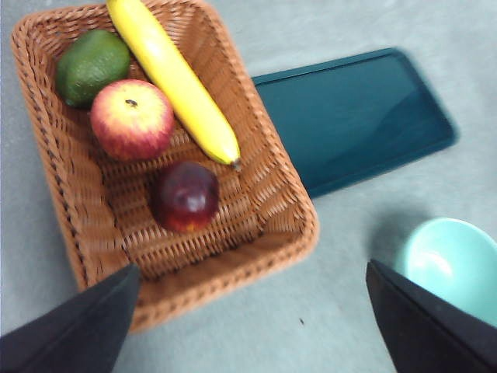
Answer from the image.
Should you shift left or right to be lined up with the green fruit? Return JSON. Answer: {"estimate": "left"}
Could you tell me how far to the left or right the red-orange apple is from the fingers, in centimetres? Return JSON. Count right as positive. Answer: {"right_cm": -10.1}
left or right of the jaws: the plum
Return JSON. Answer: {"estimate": "left"}
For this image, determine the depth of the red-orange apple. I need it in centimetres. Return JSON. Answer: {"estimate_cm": 29.0}
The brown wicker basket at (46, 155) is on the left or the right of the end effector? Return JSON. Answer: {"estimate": "left"}
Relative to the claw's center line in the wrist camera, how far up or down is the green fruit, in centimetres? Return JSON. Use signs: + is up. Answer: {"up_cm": 6.2}
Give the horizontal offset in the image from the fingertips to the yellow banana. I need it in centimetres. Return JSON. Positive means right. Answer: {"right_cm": -7.7}
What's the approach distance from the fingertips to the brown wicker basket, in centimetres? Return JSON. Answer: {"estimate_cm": 16.6}
